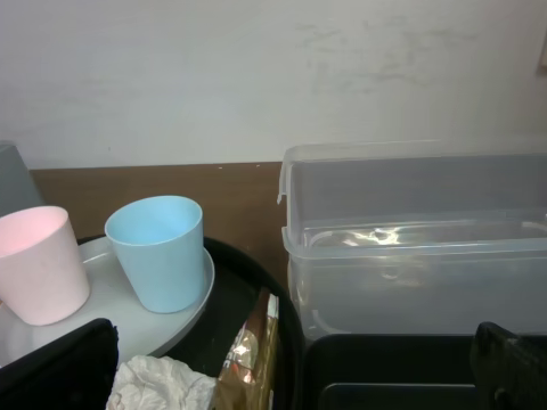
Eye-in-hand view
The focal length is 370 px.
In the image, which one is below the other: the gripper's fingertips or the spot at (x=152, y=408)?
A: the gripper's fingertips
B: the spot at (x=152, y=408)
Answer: B
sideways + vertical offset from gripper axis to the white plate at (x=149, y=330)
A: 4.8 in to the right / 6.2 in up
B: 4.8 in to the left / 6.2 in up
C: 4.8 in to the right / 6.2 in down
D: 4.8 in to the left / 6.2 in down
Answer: D
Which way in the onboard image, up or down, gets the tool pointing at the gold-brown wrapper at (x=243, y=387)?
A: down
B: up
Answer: A
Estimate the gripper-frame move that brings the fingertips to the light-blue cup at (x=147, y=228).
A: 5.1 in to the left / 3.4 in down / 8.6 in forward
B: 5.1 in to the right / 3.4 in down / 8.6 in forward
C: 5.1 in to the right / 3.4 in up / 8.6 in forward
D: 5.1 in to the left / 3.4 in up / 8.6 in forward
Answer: A
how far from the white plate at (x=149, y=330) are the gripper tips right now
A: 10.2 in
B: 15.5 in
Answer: A
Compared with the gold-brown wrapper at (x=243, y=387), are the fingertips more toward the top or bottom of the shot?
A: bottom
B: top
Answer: B
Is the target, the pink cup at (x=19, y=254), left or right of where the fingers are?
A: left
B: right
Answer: A
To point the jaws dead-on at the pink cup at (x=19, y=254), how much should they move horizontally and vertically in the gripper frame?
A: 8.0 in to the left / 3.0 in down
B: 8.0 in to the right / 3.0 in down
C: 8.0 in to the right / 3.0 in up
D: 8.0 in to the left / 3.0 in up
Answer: A
